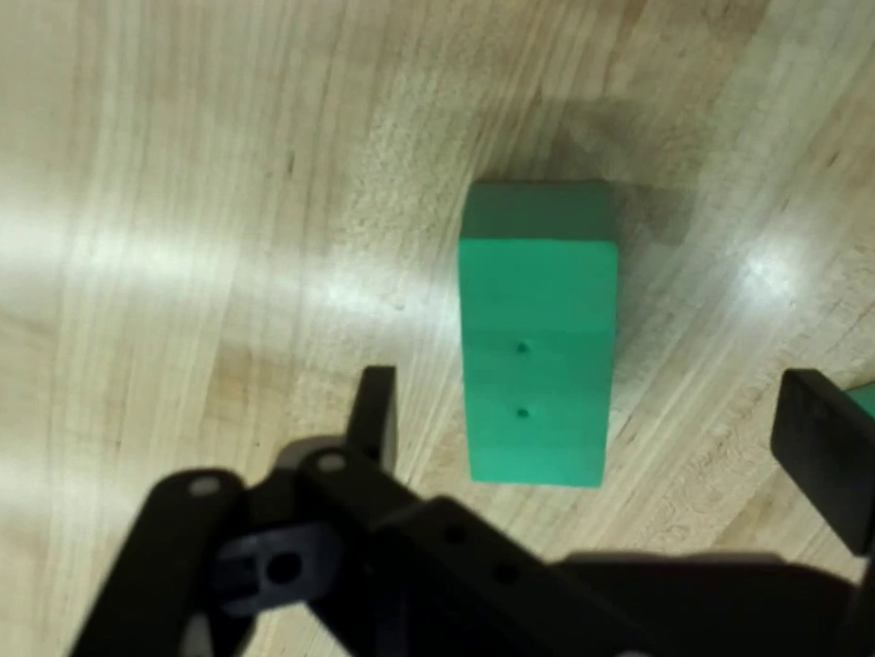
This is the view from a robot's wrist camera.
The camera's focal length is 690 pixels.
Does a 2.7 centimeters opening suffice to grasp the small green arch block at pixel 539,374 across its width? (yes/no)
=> no
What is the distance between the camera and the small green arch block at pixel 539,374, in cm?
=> The depth is 17.7 centimeters.
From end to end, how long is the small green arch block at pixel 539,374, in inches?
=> I'd put the small green arch block at pixel 539,374 at 3.2 inches.
